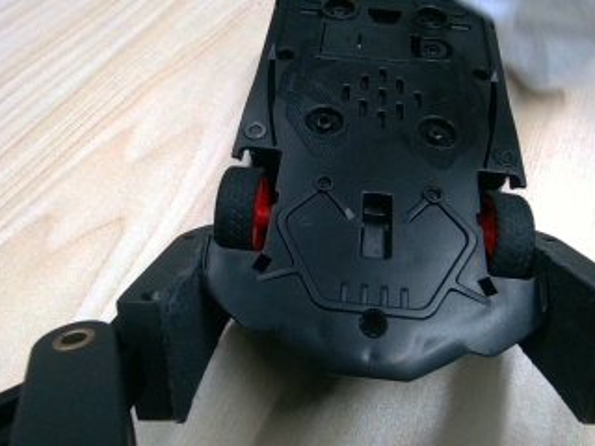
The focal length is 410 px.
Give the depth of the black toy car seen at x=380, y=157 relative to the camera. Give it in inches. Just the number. 3.2
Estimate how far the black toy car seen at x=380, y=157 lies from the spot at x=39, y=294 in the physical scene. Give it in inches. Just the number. 4.1
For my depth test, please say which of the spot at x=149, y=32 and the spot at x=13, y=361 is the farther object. spot at x=149, y=32
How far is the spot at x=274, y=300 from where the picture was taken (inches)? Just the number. 2.7
